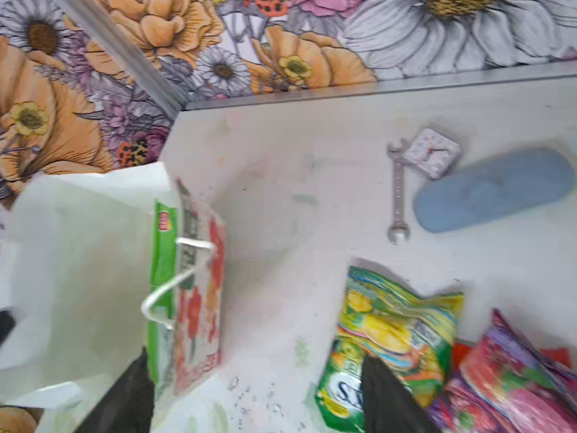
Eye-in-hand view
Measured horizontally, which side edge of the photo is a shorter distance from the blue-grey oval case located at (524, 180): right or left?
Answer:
Right
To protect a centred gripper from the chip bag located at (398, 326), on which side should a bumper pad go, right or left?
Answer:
Right
